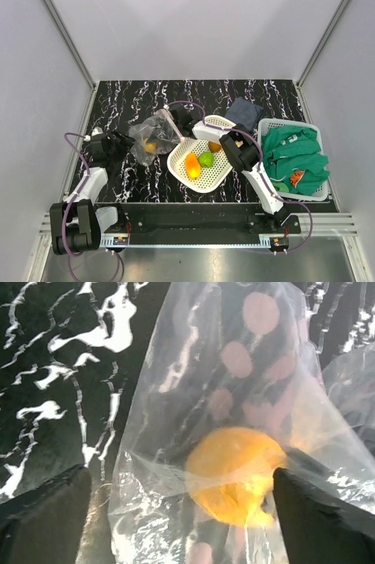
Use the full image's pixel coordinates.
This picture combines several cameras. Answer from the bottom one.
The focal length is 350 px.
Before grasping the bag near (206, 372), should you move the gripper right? yes
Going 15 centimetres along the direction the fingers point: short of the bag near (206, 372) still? no
